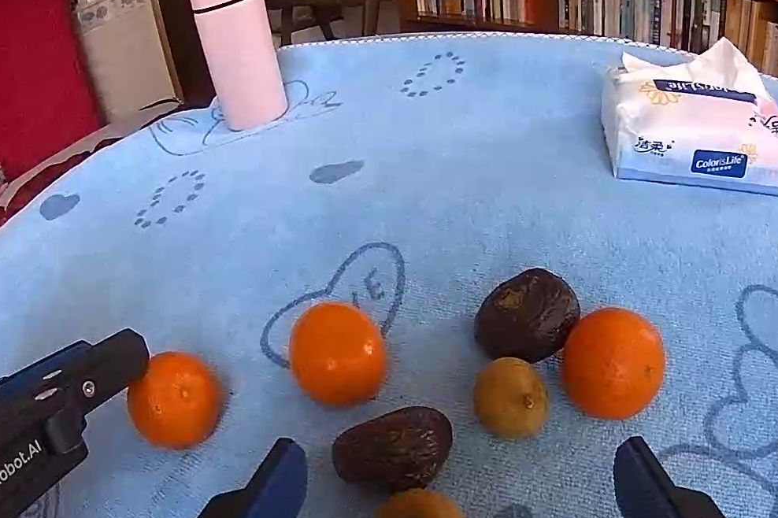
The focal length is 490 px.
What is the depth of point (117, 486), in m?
0.159
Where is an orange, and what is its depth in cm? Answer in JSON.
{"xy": [612, 355], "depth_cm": 15.3}
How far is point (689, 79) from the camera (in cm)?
25.8
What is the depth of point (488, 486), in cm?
15.6
